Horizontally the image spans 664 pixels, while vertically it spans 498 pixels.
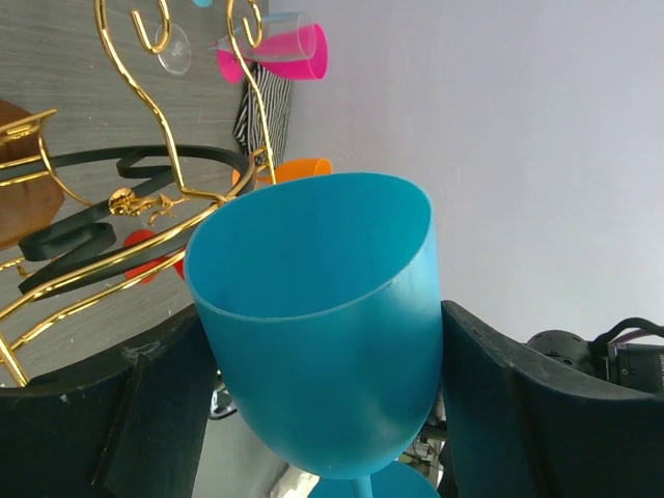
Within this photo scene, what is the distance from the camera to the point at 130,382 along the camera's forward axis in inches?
2.87

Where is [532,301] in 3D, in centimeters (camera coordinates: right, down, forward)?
(40.7, 10.3, 82.0)

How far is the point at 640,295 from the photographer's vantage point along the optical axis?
746 millimetres

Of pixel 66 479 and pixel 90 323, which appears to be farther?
pixel 90 323

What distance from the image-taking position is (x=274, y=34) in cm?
54.5

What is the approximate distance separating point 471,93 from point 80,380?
0.819 meters

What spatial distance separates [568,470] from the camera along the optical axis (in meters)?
0.062

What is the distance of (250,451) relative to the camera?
0.883m

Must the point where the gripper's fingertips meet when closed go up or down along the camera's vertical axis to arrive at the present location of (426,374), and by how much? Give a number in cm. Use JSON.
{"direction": "down", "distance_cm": 1.8}

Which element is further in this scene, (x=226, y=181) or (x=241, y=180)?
(x=226, y=181)

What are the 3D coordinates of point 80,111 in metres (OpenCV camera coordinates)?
(-0.284, -0.157, 0.453)

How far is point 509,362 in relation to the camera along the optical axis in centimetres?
8.2

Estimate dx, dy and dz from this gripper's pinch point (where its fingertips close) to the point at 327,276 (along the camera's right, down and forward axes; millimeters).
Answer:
(0, -6, 16)

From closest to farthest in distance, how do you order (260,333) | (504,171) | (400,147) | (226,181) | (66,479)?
1. (66,479)
2. (260,333)
3. (226,181)
4. (504,171)
5. (400,147)

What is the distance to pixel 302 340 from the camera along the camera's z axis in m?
0.092

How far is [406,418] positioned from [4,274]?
445mm

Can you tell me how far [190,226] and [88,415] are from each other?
0.175 metres

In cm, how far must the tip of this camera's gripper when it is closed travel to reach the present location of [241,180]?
16.5

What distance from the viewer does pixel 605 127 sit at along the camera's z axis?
693mm

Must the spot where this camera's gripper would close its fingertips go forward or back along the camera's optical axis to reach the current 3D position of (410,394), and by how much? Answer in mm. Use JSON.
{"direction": "back", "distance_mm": 36}

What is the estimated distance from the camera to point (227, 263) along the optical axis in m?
0.141

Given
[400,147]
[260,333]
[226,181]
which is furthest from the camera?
[400,147]

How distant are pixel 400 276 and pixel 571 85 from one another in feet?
2.549

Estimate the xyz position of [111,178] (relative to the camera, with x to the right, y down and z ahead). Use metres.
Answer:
(-0.273, -0.089, 0.500)

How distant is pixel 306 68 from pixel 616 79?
1.695 ft

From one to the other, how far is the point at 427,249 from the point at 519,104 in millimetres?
752
